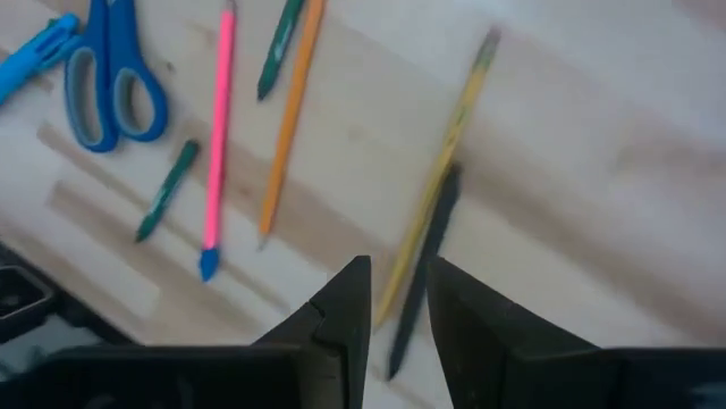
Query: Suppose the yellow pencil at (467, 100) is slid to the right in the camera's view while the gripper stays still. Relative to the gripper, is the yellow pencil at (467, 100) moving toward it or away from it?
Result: away from it
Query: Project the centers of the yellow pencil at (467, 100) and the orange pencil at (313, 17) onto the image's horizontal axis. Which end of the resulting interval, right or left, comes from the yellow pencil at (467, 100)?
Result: right
